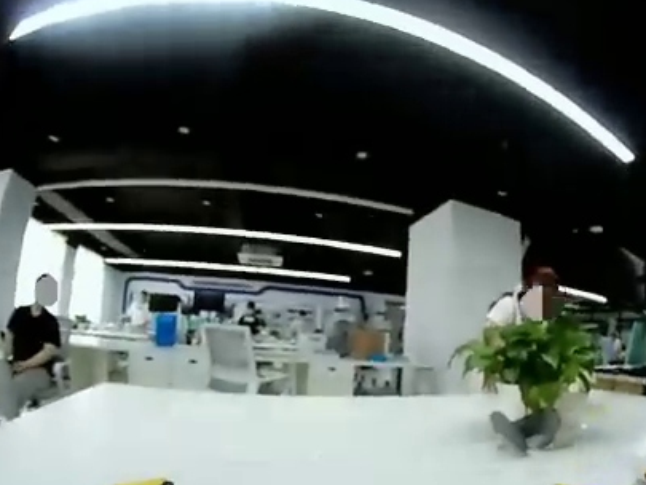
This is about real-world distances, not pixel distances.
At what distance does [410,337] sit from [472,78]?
2838mm

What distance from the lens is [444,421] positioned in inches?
30.37

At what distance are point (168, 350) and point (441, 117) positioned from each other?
116.65 inches

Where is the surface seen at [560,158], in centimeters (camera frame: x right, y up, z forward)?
(197.4, 85.1, 233.6)

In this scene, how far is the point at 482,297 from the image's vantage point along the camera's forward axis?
10.453 feet

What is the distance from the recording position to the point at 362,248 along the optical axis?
5305 millimetres

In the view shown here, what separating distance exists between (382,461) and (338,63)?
84.67 inches

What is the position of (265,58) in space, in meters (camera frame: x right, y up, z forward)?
(-0.400, 1.226, 1.962)

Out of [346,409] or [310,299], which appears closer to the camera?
[346,409]

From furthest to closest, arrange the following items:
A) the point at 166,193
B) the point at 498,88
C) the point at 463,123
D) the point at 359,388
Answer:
the point at 166,193 > the point at 359,388 > the point at 463,123 > the point at 498,88

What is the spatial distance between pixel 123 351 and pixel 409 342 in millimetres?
3017

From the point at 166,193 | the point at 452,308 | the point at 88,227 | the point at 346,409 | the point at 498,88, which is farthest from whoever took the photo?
the point at 88,227

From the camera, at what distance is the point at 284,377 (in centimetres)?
296.1

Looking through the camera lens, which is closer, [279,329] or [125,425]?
[125,425]

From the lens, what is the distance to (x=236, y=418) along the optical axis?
2.415 ft

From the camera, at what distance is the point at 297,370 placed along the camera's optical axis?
294.1 centimetres

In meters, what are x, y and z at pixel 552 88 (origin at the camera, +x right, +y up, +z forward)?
(1.240, 0.984, 1.474)

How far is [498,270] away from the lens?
330.3 cm

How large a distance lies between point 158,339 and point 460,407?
3.09m

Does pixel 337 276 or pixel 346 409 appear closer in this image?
pixel 346 409

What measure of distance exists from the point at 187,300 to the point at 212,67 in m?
4.00

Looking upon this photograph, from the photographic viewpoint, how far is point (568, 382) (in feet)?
1.78

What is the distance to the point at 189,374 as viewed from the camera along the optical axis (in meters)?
2.32
